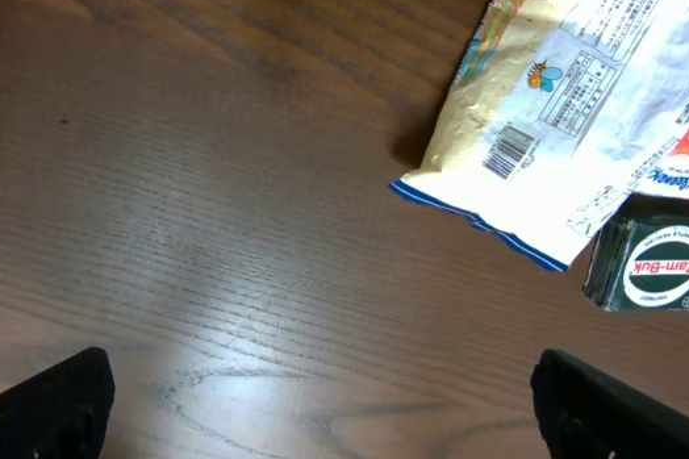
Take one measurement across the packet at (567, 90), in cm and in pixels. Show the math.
Physical size ≈ 11.1 cm
Edge pixels: (474, 39), (672, 148)
Apparent size = √((672 - 474)² + (148 - 39)²) = 226 px
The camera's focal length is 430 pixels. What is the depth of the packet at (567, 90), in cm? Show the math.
Distance = focal length · physical size / apparent size = 430 · 11.1 / 226 = 21.1 cm
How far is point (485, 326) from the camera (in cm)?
29.4
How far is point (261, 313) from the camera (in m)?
0.27
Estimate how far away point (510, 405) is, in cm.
31.8
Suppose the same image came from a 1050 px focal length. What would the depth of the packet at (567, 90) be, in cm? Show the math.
Distance = focal length · physical size / apparent size = 1050 · 11.1 / 226 = 51.6 cm
